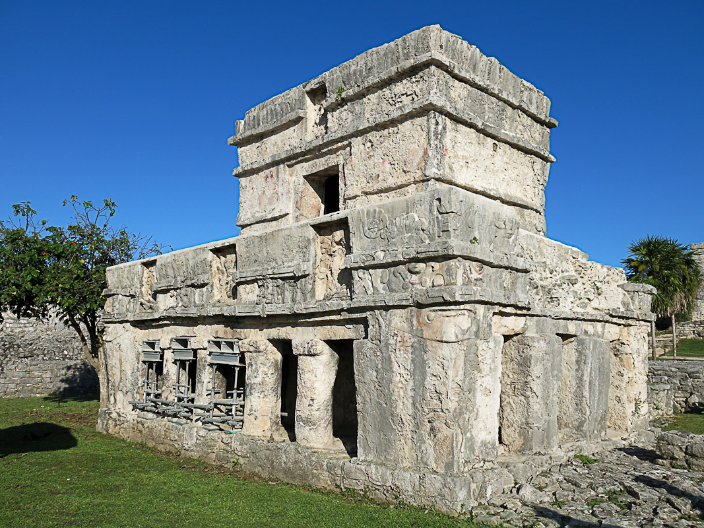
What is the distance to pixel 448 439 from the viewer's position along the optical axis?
4.91m

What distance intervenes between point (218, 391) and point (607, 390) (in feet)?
17.8

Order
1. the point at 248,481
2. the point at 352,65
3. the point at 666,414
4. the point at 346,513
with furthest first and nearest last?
the point at 666,414 → the point at 352,65 → the point at 248,481 → the point at 346,513

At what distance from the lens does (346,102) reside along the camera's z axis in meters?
8.28

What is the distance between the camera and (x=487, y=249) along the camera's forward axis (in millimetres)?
5332

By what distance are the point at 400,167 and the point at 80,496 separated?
5458 millimetres

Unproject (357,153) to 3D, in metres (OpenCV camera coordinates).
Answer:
(0.08, -1.62, 7.98)

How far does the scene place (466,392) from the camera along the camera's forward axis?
199 inches

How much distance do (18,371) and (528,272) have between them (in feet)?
50.9

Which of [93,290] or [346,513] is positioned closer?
[346,513]

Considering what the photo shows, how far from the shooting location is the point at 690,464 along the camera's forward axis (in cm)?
613

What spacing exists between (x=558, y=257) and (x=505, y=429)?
229 centimetres

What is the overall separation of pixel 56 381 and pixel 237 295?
11927 millimetres

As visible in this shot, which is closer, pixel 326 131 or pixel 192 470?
pixel 192 470

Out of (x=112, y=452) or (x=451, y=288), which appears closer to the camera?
(x=451, y=288)

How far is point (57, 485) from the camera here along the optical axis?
20.7ft

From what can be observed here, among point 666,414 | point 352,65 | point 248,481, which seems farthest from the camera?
point 666,414

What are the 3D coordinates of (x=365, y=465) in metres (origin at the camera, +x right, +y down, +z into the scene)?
(0.14, 1.98, 5.35)

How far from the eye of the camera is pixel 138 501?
5.66 m

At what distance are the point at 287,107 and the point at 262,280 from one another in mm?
3513

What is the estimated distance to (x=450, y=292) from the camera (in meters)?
4.97

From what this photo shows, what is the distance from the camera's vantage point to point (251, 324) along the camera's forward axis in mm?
7305

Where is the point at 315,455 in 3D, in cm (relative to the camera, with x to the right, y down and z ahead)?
(-40, 208, 591)
